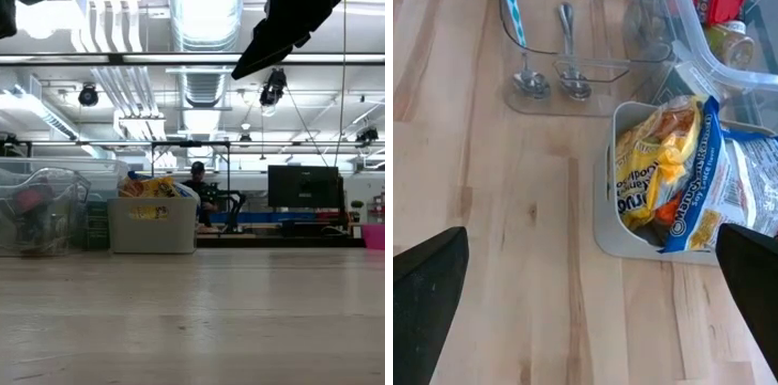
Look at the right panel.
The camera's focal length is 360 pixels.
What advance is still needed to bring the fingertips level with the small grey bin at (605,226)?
20.7 centimeters from the fingertips.
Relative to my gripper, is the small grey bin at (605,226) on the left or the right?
The answer is right.
